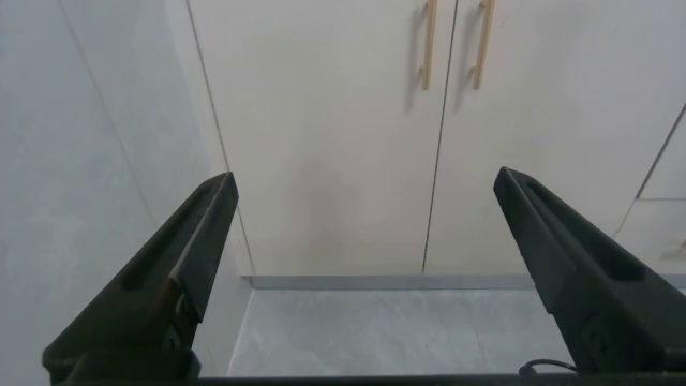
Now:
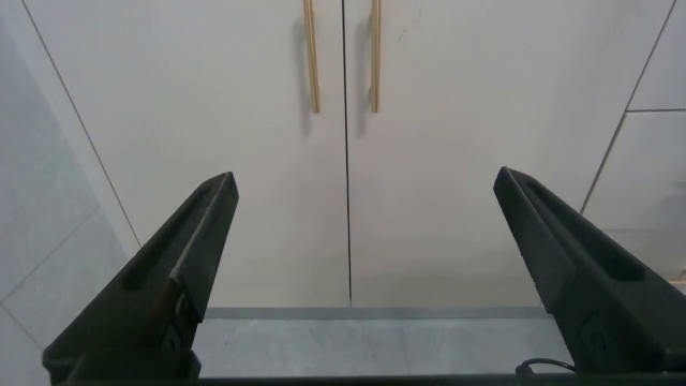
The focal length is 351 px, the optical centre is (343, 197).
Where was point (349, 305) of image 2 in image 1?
[422, 273]
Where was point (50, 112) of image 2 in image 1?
[186, 88]
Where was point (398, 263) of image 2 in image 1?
[471, 231]
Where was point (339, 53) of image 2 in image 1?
[449, 36]
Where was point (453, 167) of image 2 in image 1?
[534, 140]
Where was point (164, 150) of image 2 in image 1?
[280, 123]
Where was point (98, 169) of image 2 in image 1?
[216, 141]
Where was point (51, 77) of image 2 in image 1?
[194, 57]
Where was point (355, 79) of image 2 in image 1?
[459, 60]
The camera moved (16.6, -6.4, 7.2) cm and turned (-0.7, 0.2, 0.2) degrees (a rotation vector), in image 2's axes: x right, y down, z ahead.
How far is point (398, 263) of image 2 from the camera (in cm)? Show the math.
In image 1: (471, 231)
Lens distortion: small
Corrected for the turn = (471, 231) rotated by (0.7, -0.2, -0.2) degrees = (470, 226)
Parallax in x = 470 − 398 = 72 px
Pixels from centre = 470 − 343 = 127 px
Depth = (focal length × move right − pixels from centre × move ahead) / parallax = (351 × 16.6 − 127 × 7.2) / 72 = (5826.6 − 914.4) / 72 = 4912.2 / 72 = 68.2 cm
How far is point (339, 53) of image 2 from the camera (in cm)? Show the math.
In image 1: (449, 36)
Lens distortion: small
Corrected for the turn = (449, 36) rotated by (0.7, -0.2, -0.2) degrees = (448, 31)
Parallax in x = 448 − 339 = 109 px
Pixels from centre = 448 − 343 = 105 px
Depth = (focal length × move right − pixels from centre × move ahead) / parallax = (351 × 16.6 − 105 × 7.2) / 109 = (5826.6 − 756) / 109 = 5070.6 / 109 = 46.5 cm
